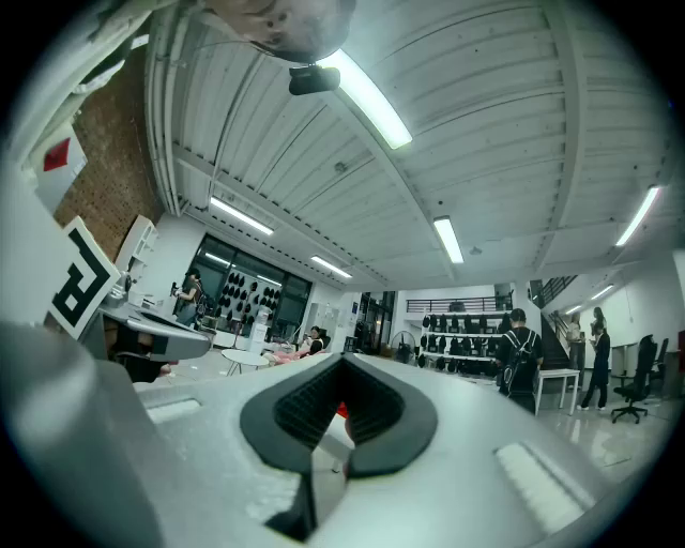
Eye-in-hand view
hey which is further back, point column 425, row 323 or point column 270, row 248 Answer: point column 270, row 248
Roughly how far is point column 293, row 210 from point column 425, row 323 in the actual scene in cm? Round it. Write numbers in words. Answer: three hundred forty-nine centimetres
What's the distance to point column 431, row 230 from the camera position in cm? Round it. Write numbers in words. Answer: two hundred ten centimetres
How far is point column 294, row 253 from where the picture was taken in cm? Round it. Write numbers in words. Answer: four hundred thirty-six centimetres
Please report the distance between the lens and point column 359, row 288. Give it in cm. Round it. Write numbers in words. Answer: five hundred fifty-four centimetres
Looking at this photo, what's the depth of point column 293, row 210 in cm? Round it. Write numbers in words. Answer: two hundred sixty-six centimetres
